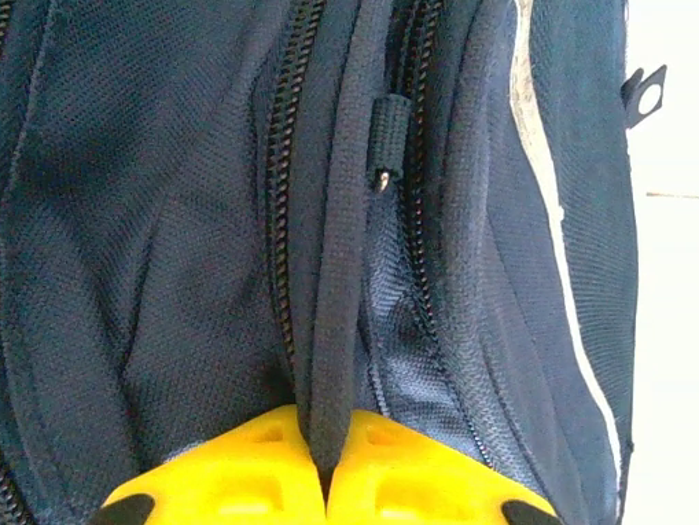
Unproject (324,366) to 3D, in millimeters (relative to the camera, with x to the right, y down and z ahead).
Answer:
(-4, 15, 78)

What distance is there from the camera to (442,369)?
0.310 ft

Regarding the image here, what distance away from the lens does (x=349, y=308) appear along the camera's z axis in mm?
78

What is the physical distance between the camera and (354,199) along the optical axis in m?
0.08

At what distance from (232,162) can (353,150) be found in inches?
1.08

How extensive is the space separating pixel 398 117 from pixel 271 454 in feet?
0.18

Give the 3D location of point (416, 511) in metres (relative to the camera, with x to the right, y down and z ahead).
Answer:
(0.009, 0.033, 0.071)

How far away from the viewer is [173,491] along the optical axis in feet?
0.21

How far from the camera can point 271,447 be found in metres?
0.07

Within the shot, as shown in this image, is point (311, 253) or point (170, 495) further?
point (311, 253)

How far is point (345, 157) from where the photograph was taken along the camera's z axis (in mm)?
80

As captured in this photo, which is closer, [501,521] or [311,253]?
[501,521]

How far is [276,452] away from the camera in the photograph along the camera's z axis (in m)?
0.07

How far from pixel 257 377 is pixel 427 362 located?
0.03 metres

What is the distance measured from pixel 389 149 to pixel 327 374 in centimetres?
3.6

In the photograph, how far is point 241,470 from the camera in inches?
2.74

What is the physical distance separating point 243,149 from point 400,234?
0.03 metres

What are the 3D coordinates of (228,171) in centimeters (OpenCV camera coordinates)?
(-2.2, -1.6, 9.6)

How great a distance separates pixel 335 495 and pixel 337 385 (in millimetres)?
18

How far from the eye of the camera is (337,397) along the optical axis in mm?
78

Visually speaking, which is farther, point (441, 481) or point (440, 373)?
point (440, 373)
